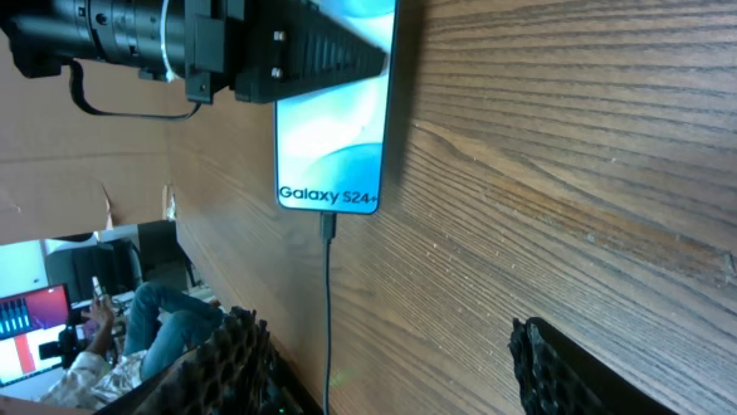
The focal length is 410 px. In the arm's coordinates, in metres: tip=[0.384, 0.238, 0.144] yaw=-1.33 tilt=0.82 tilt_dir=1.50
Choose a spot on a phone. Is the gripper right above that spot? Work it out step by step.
Phone: pixel (328, 120)
Spot straight below the gripper: (623, 216)
Error right in the image ≈ -0.167 m
Error up in the image ≈ 0.042 m
Image right, in the arm's axes = (cos(yaw), sin(yaw)) = (cos(-1.33), sin(-1.33)) = (0.238, -0.971)
Image up, in the arm's axes = (-sin(yaw), cos(yaw)) = (0.971, 0.238)
Move = error right × image right + error up × image up = -0.167 × (0.238, -0.971) + 0.042 × (0.971, 0.238) = (0.001, 0.172) m
New position = tip + move = (0.384, 0.238) + (0.001, 0.172) = (0.385, 0.410) m
Length of the move = √(0.001² + 0.172²) = 0.172 m
Lined up (within 0.02 m)? 0.172 ≥ 0.02, so no
